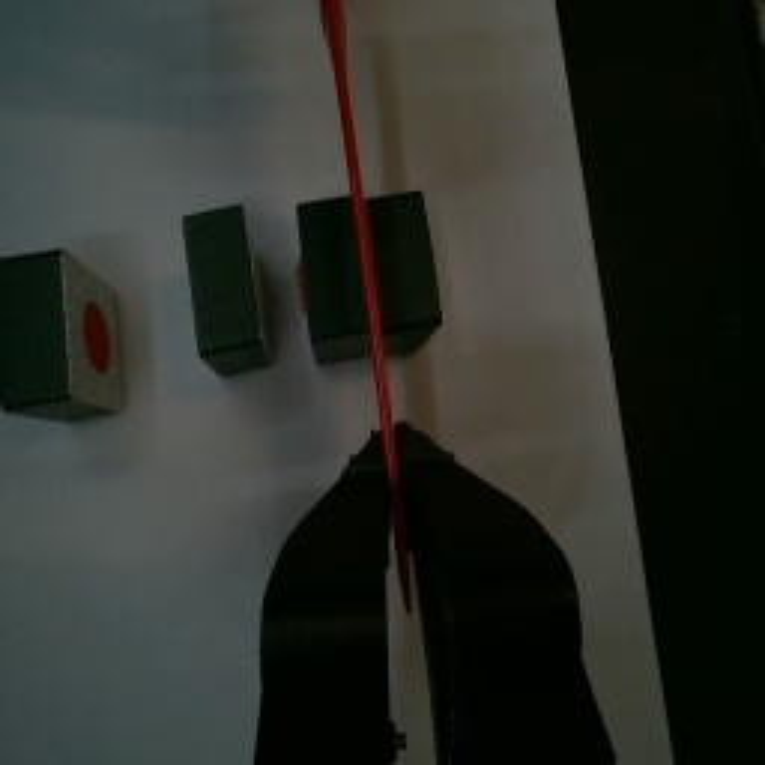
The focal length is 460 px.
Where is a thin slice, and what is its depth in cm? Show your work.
Pixel: (222, 285)
Opposite edges: (193, 296), (261, 286)
Apparent size = √((261 − 193)² + (296 − 286)²) = 69 px
True size ≈ 1.9 cm
Distance from the camera = focal length × true size / apparent size = 460 × 1.9 / 69 = 12.7 cm
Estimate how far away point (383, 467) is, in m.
0.113
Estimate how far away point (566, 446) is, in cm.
16.9
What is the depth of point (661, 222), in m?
0.185
